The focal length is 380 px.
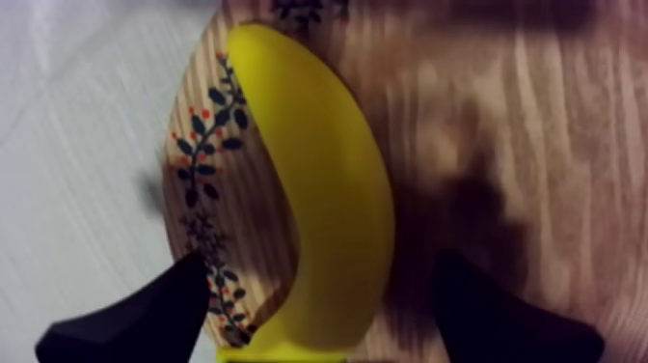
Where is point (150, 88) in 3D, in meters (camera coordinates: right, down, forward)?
(-0.076, -0.039, 0.138)

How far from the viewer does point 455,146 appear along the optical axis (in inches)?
4.81

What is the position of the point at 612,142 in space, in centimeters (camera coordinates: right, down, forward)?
(10.1, -1.5, 10.8)

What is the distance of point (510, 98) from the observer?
0.365 ft

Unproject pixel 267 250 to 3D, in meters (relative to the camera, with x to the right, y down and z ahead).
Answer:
(-0.027, 0.027, 0.148)

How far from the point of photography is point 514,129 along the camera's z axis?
0.378 ft

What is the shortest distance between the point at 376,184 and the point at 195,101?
71 millimetres

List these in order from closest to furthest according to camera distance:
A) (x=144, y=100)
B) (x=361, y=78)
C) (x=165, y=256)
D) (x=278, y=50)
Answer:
(x=278, y=50) < (x=361, y=78) < (x=144, y=100) < (x=165, y=256)

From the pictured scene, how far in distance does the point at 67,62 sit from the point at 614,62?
229 millimetres

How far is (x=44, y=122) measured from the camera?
0.16 meters

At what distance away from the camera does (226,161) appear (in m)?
0.13

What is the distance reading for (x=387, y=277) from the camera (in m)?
0.12

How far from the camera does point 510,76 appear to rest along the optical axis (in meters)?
0.11

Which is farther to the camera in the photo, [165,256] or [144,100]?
[165,256]

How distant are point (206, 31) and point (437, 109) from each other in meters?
0.08

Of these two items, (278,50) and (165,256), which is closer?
(278,50)

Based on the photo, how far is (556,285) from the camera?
13.6 centimetres

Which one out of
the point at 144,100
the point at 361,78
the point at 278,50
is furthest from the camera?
the point at 144,100

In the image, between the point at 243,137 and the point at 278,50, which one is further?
the point at 243,137

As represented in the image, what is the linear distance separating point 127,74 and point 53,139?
0.240 ft

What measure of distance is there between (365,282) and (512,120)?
0.07 metres

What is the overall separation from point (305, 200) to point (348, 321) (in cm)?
4.8

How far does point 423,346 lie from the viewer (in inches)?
6.41
